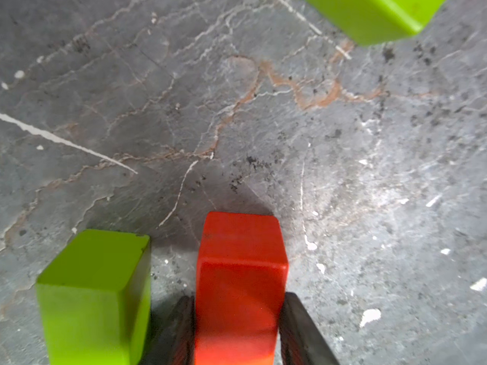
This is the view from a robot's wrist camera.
Along the gripper's own axes, the green block at (94, 285) is offset from the fingertips by 46 mm left, 19 mm up and 4 mm back.
The displacement from the fingertips to the red block at (241, 261) in the end-effector frame is 1 mm right, 27 mm up and 2 mm back.
